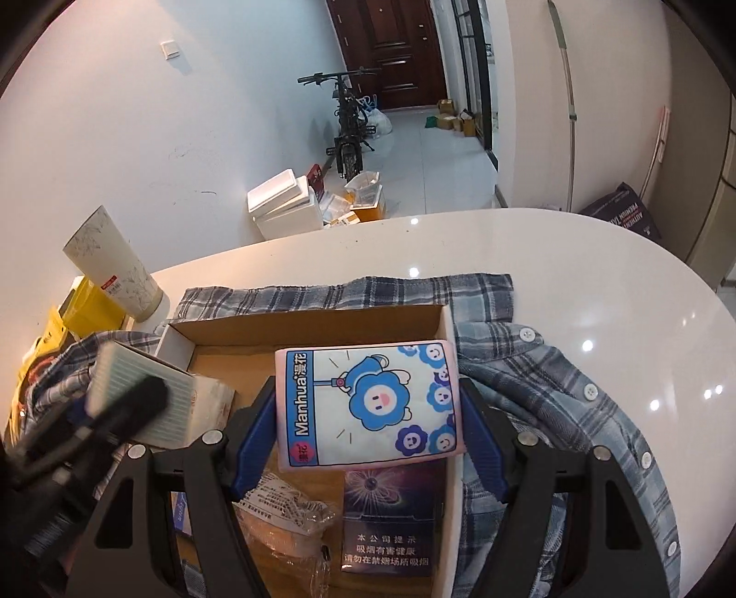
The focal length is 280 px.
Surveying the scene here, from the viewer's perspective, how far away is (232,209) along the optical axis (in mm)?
1112

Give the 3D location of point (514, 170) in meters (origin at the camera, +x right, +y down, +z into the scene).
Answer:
(0.694, -0.644, 1.090)

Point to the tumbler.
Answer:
(113, 267)

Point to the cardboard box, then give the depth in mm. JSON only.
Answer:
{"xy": [299, 322], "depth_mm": 194}

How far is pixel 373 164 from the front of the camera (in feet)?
6.84

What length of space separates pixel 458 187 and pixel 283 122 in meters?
1.21

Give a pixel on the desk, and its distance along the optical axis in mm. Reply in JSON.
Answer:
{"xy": [598, 267], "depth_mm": 212}

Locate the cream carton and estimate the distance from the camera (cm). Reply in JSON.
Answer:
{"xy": [172, 414], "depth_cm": 10.1}

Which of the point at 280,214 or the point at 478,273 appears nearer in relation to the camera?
the point at 478,273

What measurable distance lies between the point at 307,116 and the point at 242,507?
234.3 centimetres

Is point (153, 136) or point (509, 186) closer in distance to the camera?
point (153, 136)

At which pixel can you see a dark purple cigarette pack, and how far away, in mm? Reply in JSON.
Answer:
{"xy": [389, 520], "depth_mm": 117}

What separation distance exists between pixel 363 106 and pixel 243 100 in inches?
57.01

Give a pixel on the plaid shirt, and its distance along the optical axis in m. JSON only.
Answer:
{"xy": [552, 391], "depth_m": 0.144}

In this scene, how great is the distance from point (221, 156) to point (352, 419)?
4.285 ft

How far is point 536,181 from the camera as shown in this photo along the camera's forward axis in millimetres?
1079

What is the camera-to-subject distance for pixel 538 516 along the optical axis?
42 millimetres

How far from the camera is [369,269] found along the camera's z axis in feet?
0.90

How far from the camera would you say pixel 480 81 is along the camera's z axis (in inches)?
58.25

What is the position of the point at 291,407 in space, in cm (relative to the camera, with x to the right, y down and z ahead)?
(-2.8, 3.7, 9.7)

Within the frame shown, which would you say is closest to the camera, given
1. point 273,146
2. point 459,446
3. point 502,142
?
point 459,446

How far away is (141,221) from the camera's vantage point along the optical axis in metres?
0.66

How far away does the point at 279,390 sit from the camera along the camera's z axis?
0.329 feet
